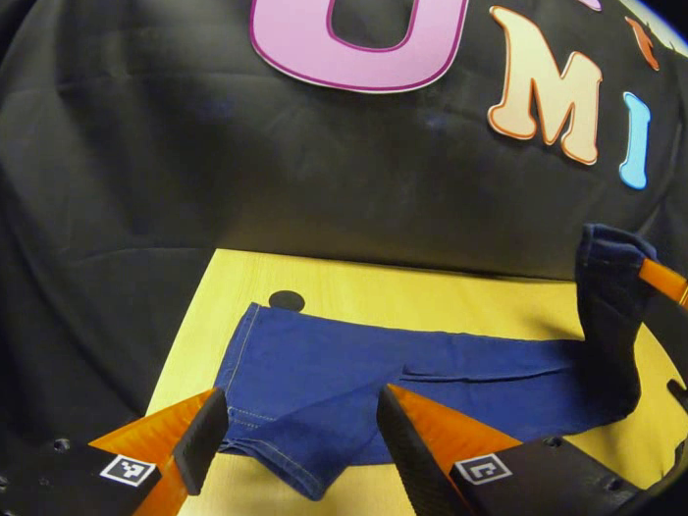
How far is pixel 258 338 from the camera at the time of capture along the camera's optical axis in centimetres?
37.2

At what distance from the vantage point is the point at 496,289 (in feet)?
1.985

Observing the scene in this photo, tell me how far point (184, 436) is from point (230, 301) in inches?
14.74

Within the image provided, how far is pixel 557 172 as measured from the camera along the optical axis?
48.5 cm

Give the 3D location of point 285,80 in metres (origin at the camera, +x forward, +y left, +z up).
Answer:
(0.355, 0.070, 0.271)

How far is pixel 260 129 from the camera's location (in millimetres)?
398

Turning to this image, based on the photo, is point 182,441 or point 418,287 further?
point 418,287

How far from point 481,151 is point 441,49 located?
195 mm

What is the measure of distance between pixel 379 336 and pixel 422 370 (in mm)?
82

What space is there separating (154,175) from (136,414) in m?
0.776

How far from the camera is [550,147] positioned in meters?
0.451

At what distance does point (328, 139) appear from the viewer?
421 millimetres

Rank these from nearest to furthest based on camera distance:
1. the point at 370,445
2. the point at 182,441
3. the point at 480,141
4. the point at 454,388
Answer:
the point at 182,441
the point at 370,445
the point at 454,388
the point at 480,141

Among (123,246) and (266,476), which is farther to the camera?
(123,246)

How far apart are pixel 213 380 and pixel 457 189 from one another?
48.2 cm

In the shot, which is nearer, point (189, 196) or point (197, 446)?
point (197, 446)

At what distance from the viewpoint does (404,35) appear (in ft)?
1.049

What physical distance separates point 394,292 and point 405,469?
451mm

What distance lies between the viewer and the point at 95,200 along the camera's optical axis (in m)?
0.397

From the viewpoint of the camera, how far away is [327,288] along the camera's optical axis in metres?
0.516

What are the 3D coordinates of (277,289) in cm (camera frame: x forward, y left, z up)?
(48.8, 10.5, -5.8)

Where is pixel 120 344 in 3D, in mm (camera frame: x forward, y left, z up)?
(595, 537, -241)

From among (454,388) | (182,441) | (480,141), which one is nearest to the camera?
(182,441)
